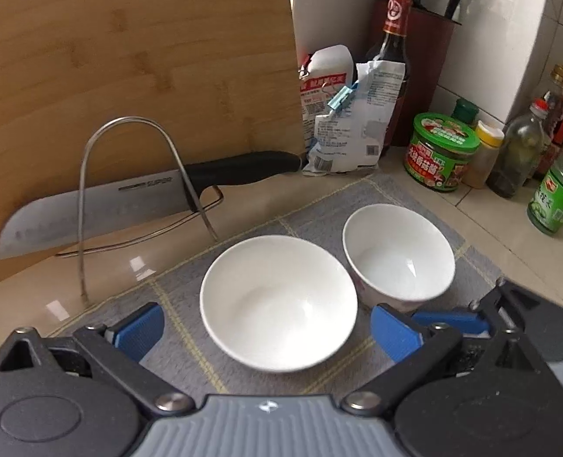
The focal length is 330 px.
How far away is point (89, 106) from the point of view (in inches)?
7.93

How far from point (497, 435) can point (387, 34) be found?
43.0 centimetres

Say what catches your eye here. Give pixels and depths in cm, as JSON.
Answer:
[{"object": "bamboo cutting board", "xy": [110, 80], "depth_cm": 20.5}, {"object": "knife", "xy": [132, 202], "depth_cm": 24.4}, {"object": "grey checked cloth", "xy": [315, 214], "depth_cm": 36.2}, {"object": "plain bowl", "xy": [278, 302], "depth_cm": 27.2}]

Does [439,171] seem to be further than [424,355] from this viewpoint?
Yes

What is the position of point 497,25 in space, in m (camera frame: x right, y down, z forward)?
(0.331, -0.307, 0.339)

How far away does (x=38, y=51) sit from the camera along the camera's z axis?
158mm

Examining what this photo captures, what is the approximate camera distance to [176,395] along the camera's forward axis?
0.062 m

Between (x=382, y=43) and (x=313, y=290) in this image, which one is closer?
(x=313, y=290)

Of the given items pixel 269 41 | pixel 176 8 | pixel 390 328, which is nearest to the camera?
pixel 390 328

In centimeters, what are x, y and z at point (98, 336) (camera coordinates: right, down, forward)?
(-5.5, 3.3, 8.4)

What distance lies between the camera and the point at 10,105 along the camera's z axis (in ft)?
0.520

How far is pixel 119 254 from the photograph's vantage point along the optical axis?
0.292 m

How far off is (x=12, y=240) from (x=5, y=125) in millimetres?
88

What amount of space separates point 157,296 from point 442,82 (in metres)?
0.531

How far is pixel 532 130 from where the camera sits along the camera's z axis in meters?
0.365

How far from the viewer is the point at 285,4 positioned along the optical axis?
0.898 feet

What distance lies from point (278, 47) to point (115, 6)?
0.540 feet

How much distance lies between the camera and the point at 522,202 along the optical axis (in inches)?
17.55
